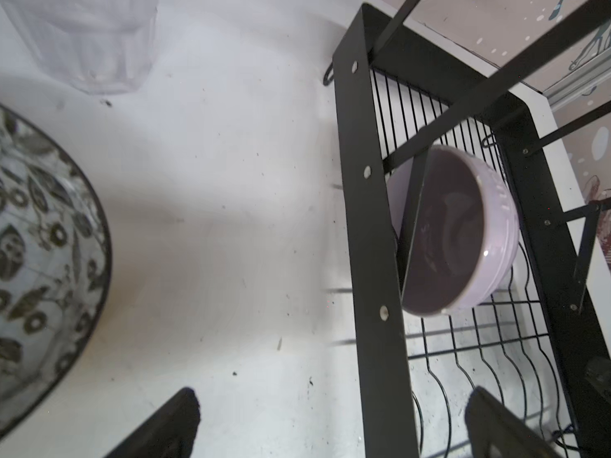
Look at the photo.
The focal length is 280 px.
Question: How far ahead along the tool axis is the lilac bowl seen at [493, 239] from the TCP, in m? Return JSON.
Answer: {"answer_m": 0.074}

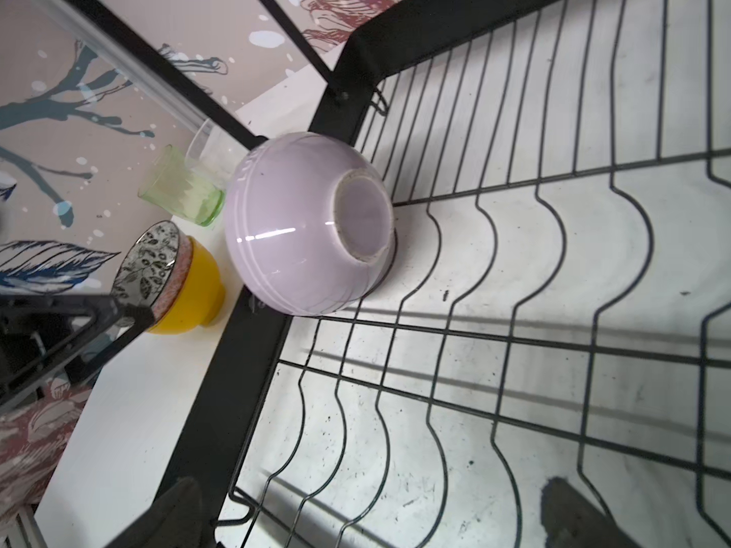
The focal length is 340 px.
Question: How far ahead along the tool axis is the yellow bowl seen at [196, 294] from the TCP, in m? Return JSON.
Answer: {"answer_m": 0.273}

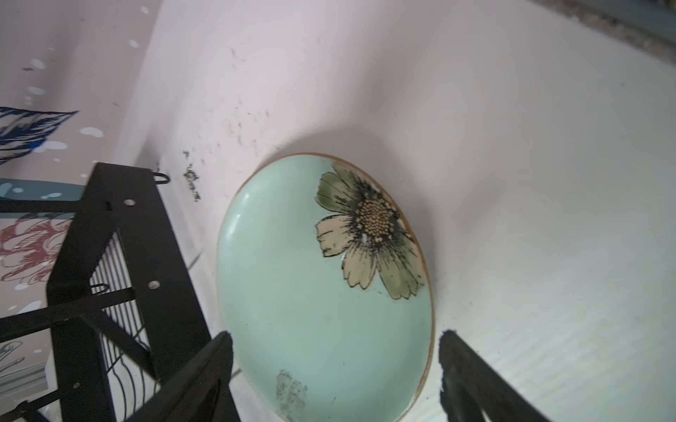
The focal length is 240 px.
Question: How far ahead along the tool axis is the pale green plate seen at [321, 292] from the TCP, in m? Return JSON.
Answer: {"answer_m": 0.079}

